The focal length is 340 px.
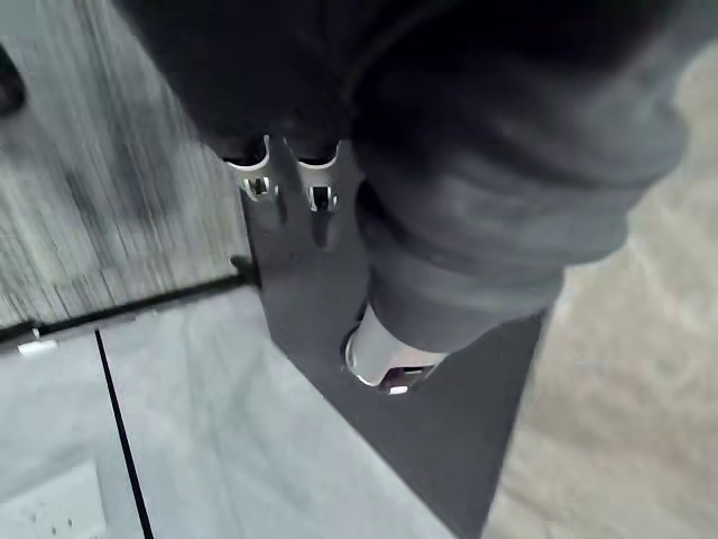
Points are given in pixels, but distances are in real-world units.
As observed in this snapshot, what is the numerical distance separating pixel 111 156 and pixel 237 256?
25.9cm

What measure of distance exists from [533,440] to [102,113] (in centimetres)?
67.4

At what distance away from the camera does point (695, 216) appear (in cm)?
11.6

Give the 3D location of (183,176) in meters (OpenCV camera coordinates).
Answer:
(-0.331, -0.189, 0.605)

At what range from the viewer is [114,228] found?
1.887ft

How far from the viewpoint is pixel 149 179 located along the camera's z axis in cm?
57.3

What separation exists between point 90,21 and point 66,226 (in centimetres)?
29.5

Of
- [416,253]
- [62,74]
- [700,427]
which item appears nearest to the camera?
[416,253]

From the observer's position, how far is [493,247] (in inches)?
2.43

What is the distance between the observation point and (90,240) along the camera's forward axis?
1.841 feet

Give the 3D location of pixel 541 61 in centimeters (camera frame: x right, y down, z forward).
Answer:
(2.1, -2.7, 4.2)

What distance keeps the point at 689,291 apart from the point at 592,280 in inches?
1.24

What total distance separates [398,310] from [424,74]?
4.8cm

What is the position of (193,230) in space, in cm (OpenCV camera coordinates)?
(-33.8, -10.0, 65.4)

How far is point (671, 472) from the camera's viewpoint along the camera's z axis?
149 millimetres

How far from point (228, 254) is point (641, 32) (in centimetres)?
75.4

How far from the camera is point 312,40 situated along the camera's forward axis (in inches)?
2.19

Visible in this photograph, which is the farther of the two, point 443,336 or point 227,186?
point 227,186

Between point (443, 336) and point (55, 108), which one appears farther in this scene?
point (55, 108)

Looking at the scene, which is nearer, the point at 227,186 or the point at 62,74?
the point at 62,74

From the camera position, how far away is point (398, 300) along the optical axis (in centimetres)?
7.6

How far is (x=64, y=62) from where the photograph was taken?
45.4 cm

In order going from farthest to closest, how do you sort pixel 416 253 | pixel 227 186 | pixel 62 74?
pixel 227 186, pixel 62 74, pixel 416 253
